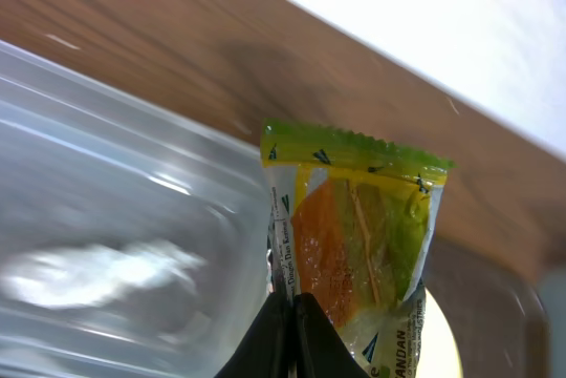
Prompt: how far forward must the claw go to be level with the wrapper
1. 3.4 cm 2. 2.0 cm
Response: 1

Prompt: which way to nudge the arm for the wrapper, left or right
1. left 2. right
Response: 2

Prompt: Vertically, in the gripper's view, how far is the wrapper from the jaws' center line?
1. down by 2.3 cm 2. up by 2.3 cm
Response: 2

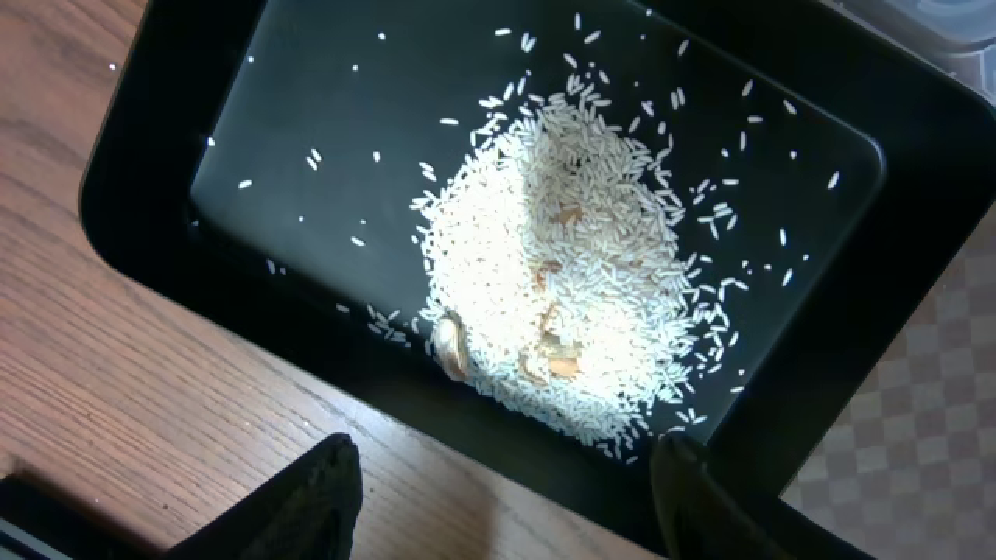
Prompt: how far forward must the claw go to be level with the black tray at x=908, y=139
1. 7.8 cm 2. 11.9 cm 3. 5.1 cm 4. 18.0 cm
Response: 2

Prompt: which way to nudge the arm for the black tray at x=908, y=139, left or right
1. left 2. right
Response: 2

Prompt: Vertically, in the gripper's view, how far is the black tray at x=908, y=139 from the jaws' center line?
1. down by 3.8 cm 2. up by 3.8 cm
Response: 2

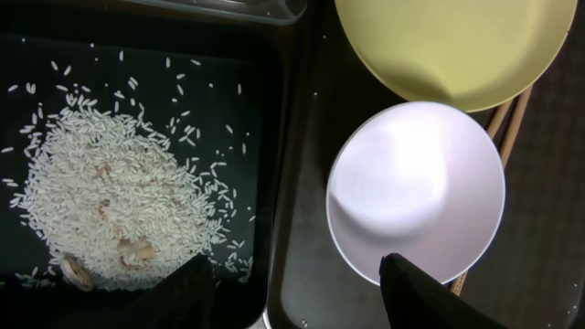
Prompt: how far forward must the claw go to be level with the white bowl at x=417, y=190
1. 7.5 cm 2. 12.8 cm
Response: 2

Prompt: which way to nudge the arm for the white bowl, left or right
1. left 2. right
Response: 2

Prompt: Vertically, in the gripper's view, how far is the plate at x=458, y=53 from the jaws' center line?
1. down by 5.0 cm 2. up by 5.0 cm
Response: 2

